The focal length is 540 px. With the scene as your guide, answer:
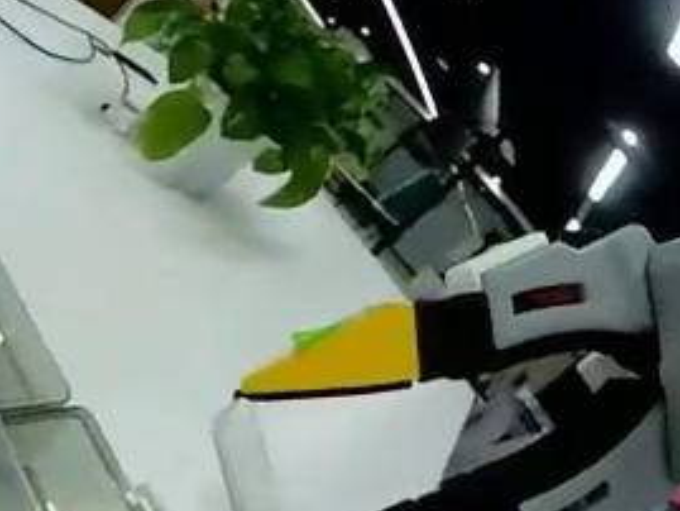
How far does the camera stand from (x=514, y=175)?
5.558 meters

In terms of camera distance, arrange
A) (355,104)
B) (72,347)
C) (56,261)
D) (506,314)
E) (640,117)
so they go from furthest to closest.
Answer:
(640,117), (355,104), (56,261), (72,347), (506,314)

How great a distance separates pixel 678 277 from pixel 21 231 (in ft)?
1.178

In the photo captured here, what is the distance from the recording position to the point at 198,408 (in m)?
0.351

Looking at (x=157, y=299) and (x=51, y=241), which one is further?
(x=157, y=299)

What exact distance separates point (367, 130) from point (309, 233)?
52.2cm

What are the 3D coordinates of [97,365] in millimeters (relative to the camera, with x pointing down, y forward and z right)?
(65, 290, -144)

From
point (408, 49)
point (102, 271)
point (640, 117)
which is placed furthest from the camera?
point (408, 49)

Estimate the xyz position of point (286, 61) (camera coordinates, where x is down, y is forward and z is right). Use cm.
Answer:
(-22.0, 57.6, -5.4)

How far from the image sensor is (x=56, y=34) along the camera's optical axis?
0.684 metres

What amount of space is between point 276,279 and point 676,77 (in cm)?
360.0

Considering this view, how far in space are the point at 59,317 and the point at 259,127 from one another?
37.8 cm

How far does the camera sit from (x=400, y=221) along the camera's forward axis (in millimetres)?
2218

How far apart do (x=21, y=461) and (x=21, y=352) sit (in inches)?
1.94

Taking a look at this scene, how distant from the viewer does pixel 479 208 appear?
17.732 ft

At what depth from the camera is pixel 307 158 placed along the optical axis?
0.626 m

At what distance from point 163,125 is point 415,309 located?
1.652 feet

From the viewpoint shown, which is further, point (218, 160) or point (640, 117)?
point (640, 117)

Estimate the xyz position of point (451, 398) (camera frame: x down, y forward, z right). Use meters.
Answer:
(0.342, 1.260, 0.280)

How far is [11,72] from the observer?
1.520 feet

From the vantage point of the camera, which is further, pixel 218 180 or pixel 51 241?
pixel 218 180

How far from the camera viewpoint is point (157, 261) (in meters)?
0.459

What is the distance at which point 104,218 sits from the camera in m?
0.426
